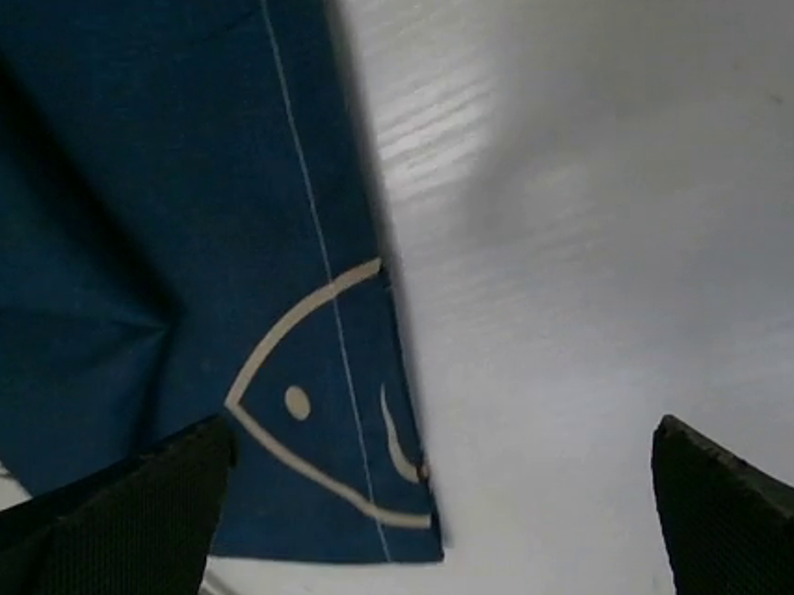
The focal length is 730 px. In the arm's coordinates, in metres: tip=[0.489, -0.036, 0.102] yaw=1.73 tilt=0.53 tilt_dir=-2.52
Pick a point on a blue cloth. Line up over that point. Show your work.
Blue cloth: pixel (125, 246)
Going straight down, the gripper lands at: (510, 305)
Error right in the image ≈ -0.128 m
Error up in the image ≈ 0.008 m
Image right, in the arm's axes = (cos(yaw), sin(yaw)) = (cos(1.73), sin(1.73)) = (-0.159, 0.987)
Image up, in the arm's axes = (-sin(yaw), cos(yaw)) = (-0.987, -0.159)
Move = error right × image right + error up × image up = -0.128 × (-0.159, 0.987) + 0.008 × (-0.987, -0.159) = (0.012, -0.128) m
Goal = tip + move = (0.489, -0.036) + (0.012, -0.128) = (0.501, -0.164) m
Distance to move = √(0.012² + (-0.128)²) = 0.129 m
Lined up to begin with (within 0.02 m)? 0.129 ≥ 0.02, so no
